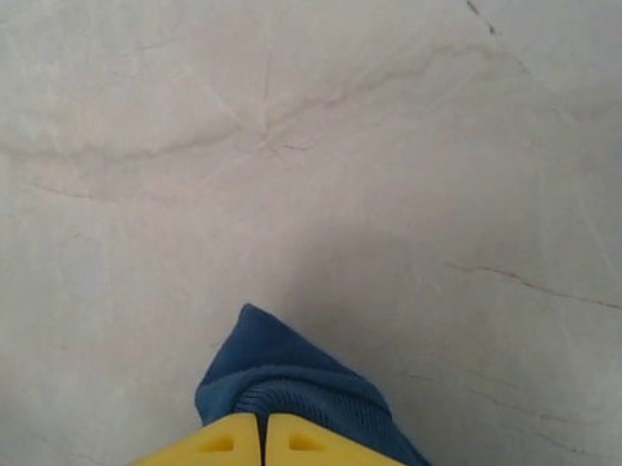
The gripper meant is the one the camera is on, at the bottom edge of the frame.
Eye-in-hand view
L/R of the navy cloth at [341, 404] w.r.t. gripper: right
